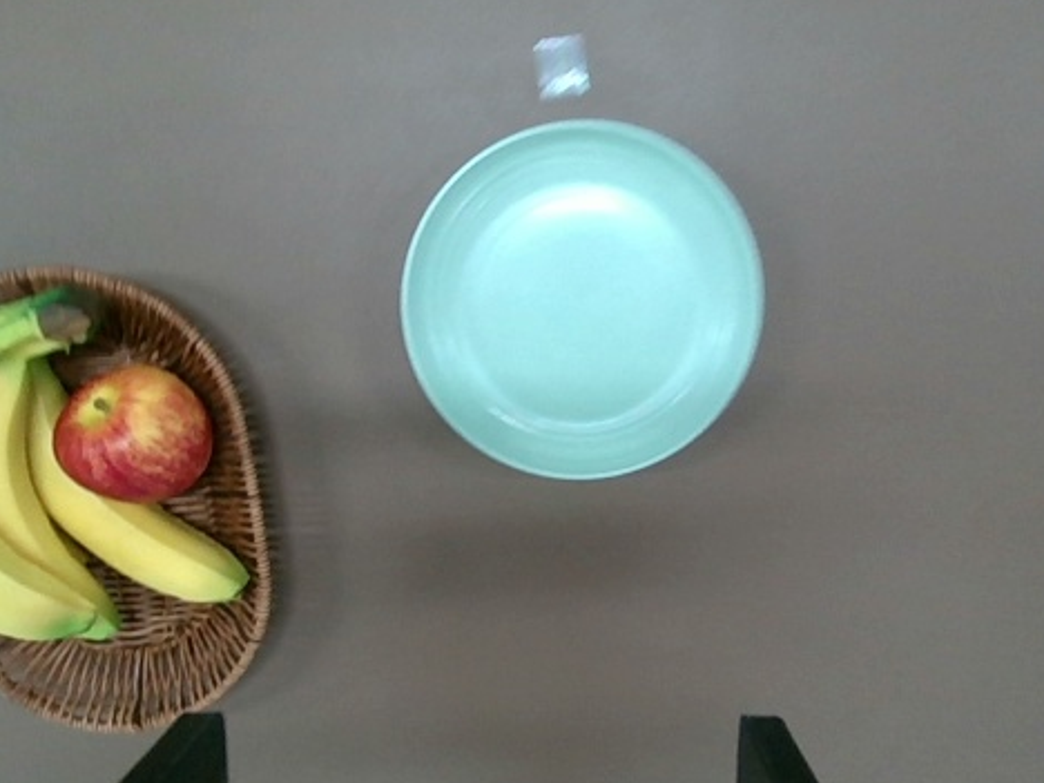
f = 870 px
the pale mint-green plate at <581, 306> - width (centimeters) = 20
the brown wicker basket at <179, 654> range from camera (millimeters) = 528
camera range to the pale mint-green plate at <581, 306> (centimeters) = 50
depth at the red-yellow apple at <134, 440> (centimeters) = 45
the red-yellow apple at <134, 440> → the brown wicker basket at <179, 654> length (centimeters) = 16
